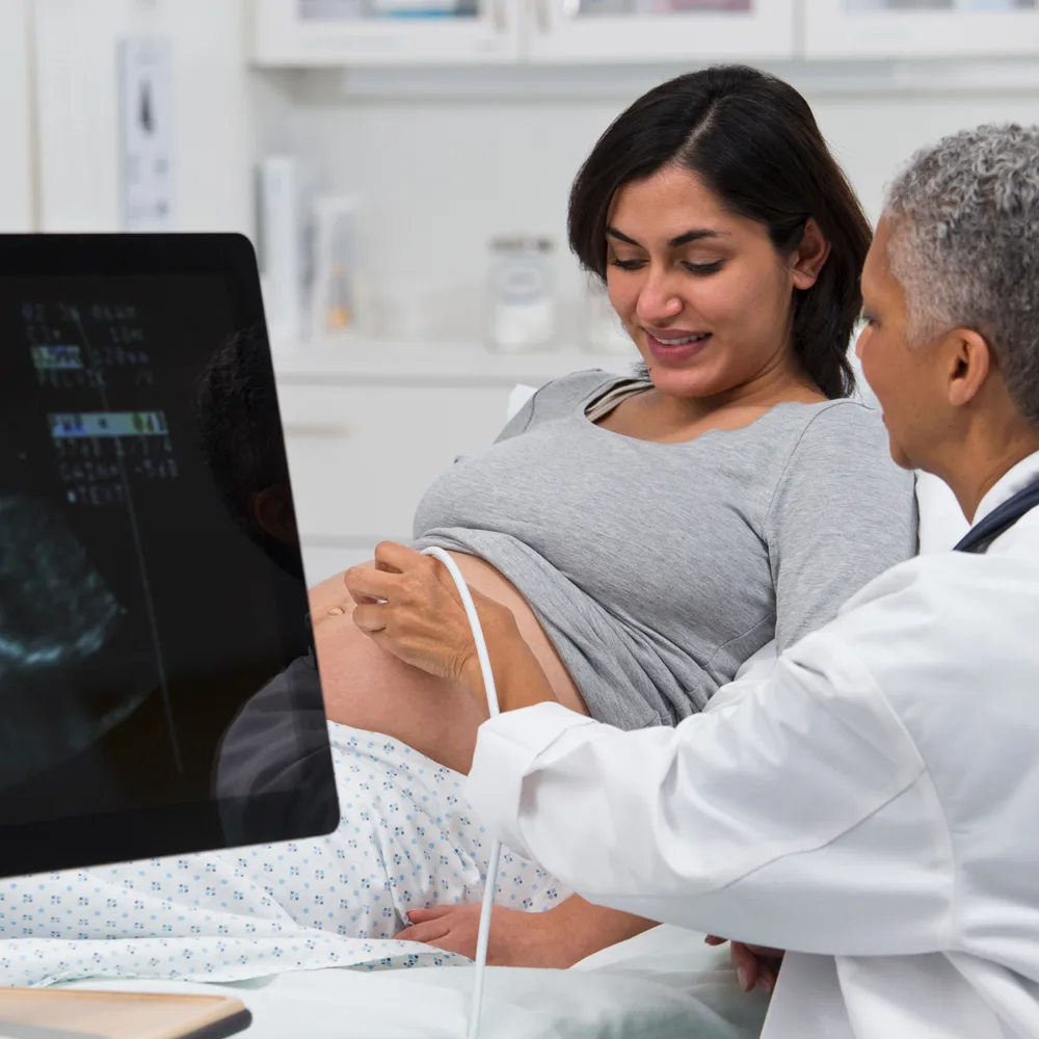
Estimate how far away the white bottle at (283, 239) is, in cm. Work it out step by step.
Edge pixels: (277, 155), (284, 344)
Real span ≈ 23.6 cm
Span in the image = √((284 - 277)² + (344 - 155)²) = 189 px
Focal length ≈ 3190 px
Depth = focal length × real span / span in the image = 3190 × 23.6 / 189 = 398.3 cm
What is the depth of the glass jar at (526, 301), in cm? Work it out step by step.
Edge pixels: (522, 235), (522, 352)
Real span ≈ 14.6 cm
Span in the image = 352 - 235 = 117 px
Depth = focal length × real span / span in the image = 3190 × 14.6 / 117 = 398.1 cm
